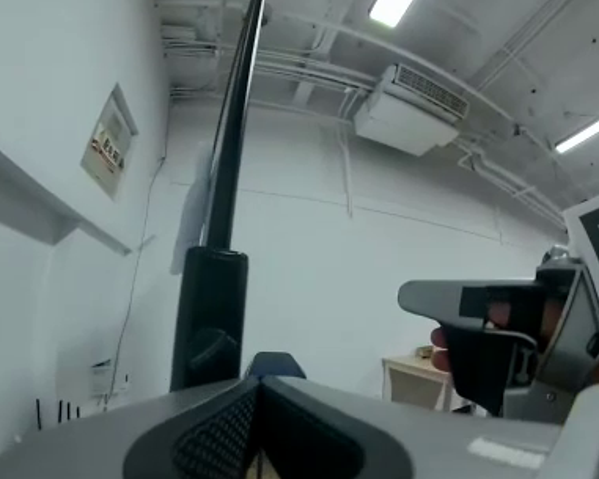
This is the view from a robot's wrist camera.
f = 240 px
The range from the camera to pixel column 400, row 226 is 2.49 meters.
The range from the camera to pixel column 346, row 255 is 2.19 meters.
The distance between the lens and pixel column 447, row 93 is 2.04 meters.
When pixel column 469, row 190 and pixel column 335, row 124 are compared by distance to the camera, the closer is pixel column 335, row 124.
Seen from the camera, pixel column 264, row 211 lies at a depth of 2.06 meters.
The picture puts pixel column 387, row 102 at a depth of 2.05 meters.
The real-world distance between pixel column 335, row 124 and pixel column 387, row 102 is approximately 0.69 meters.
